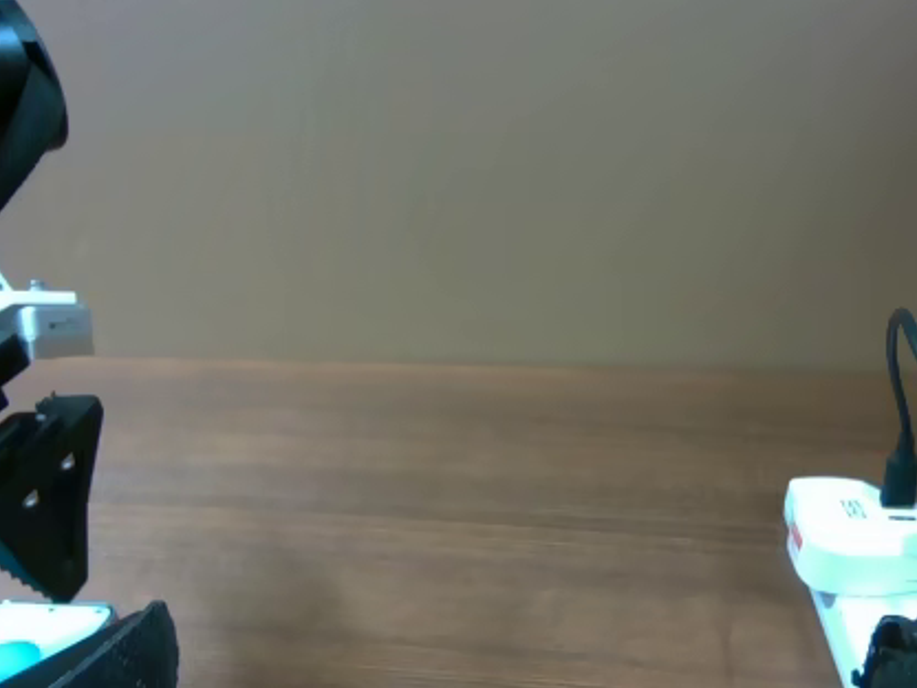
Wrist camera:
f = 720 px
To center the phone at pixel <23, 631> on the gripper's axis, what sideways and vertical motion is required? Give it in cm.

In the gripper's own frame, pointing the fingers straight at the phone at pixel <23, 631> calls for a shift of 24.4cm to the left and 18.1cm down.

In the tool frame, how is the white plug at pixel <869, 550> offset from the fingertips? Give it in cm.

You'd move 15.8cm to the right, 13.3cm down and 19.6cm forward.

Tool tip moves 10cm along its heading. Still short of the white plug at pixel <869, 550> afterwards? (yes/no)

yes

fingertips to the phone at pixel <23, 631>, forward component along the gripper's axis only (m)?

0.190m forward.

